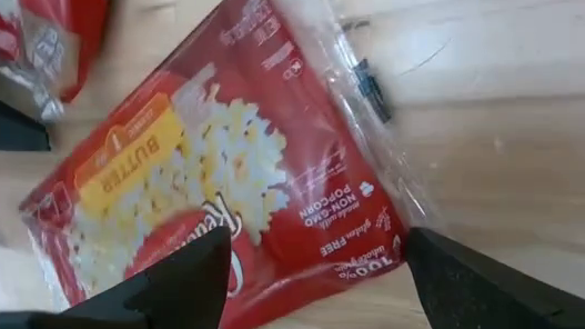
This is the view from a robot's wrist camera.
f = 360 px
> Give me the range from the camera to the point at (135, 2).
a) 2.3 in b) 3.8 in c) 6.0 in
c)
> If I'm looking through this camera, how far away is the point at (109, 187)?
a) 3.8 in b) 6.2 in
b)
> In three-dimensional space, how far apart are the point at (135, 2) and the point at (179, 30)?
a) 2.9 in b) 4.7 in c) 1.8 in d) 1.1 in
d)
> Tell me how far it is between the point at (123, 267) and the point at (544, 248).
a) 11.6 in b) 39.6 in c) 6.3 in d) 21.4 in
c)
> Judging by depth only, is the point at (544, 248) nearer to the viewer than the point at (169, 98)?
a) No b) Yes
b)
> quick check: the point at (491, 176) or the point at (123, 267) closer to cam?
a) the point at (123, 267) b) the point at (491, 176)
b)
> At what distance from the camera does the point at (179, 30) appear?
a) 8.7 in b) 5.7 in
b)
